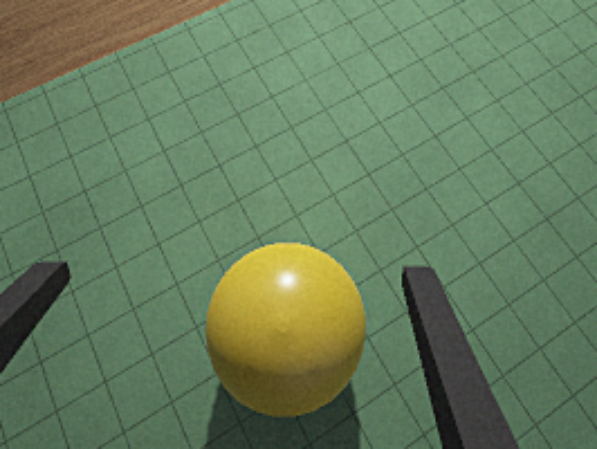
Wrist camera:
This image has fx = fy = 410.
1. Need to know how much deeper the spot at pixel (566, 68) is than the ball at (286, 328). [cm] Write numbers in words.
nine centimetres
2. Tell me: the spot at pixel (353, 337) or the spot at pixel (43, 376), which is nearer the camera?
the spot at pixel (353, 337)
3. How far from the spot at pixel (162, 376) is the ball at (286, 328) in cm? Write numbers in words.
nine centimetres
4. Checking: how far is the spot at pixel (571, 283) from my camera right now in cm? Write numbers in words.
twenty-two centimetres
5. Work out how far the spot at pixel (162, 376) is from the camera's viewpoint. [cm] Write numbers in words.
twenty-one centimetres
6. Distance of the spot at pixel (23, 225) from the lens in cm? Write numbers in words.
twenty-three centimetres
7. The spot at pixel (479, 313) — depth in cm? Write numbers in words.
twenty-two centimetres
